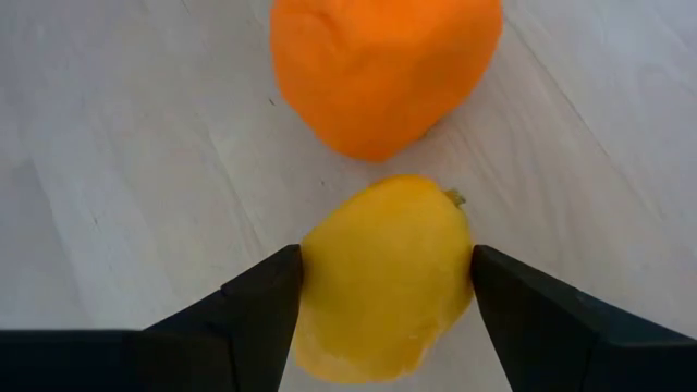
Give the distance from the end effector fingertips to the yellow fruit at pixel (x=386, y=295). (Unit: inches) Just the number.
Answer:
0.5
